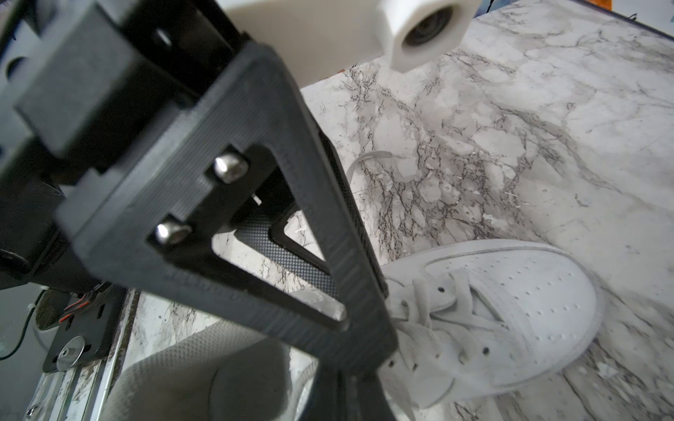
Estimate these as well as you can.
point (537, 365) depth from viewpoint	121 millimetres.
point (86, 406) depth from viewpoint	225 millimetres.
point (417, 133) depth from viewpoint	307 millimetres.
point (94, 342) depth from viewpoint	247 millimetres.
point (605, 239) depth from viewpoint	195 millimetres.
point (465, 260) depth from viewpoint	168 millimetres.
